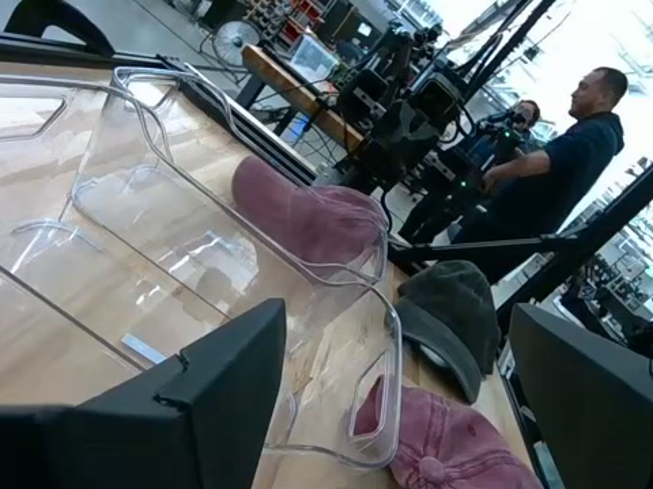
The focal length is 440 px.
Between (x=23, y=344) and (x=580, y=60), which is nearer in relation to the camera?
(x=23, y=344)

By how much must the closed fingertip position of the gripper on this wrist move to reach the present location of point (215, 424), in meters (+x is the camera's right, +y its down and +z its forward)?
(-0.038, 0.007, -0.039)

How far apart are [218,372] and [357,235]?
0.466 m

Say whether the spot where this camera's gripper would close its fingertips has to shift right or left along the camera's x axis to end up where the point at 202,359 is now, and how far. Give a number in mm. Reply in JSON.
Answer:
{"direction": "left", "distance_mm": 42}

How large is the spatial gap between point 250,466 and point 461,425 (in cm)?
29.1

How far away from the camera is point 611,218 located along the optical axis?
747 mm

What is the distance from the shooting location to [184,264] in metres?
0.372

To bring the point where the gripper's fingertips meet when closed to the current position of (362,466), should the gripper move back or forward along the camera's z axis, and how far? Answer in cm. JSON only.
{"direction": "forward", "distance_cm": 19.9}

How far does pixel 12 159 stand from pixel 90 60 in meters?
0.368

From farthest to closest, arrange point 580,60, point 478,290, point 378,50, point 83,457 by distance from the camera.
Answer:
point 580,60, point 478,290, point 378,50, point 83,457

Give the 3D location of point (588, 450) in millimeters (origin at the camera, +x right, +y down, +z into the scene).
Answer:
(45, 36, 71)

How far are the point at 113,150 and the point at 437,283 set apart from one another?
48.1 cm

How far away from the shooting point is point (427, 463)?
0.282m

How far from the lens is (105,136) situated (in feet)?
1.442

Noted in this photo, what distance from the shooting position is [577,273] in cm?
83.3

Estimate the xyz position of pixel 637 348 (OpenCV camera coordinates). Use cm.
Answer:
(62.2, 20.8, 81.5)

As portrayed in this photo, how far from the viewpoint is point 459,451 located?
0.308 m

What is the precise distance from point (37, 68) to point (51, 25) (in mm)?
124

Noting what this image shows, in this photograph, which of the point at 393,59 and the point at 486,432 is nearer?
the point at 486,432

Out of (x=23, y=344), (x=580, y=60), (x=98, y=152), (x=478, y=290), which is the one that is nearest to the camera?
(x=23, y=344)

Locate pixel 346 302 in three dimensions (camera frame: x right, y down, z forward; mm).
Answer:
(24, 65, 495)

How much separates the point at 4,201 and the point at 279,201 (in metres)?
0.302

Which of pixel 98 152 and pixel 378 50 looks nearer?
pixel 98 152

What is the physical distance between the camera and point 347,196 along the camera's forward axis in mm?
573

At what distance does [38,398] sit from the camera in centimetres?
22.8

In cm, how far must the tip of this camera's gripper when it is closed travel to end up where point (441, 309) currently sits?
57.9

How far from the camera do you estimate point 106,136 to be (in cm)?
43.9
